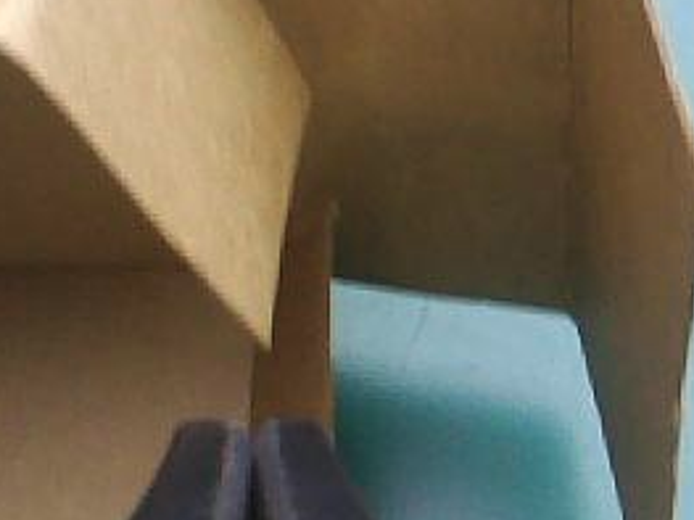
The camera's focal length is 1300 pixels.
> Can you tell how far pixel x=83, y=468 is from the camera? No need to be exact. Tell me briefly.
Pixel x=83, y=468 sits 39cm from the camera.
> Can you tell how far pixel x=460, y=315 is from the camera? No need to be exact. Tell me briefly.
Pixel x=460, y=315 sits 46cm from the camera.
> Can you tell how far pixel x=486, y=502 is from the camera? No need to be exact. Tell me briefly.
Pixel x=486, y=502 sits 42cm from the camera.
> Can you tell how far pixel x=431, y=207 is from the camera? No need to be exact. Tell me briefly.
Pixel x=431, y=207 sits 39cm from the camera.
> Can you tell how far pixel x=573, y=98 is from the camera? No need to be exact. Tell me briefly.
Pixel x=573, y=98 sits 34cm from the camera.
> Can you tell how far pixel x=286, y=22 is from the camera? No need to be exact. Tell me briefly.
Pixel x=286, y=22 sits 33cm from the camera.
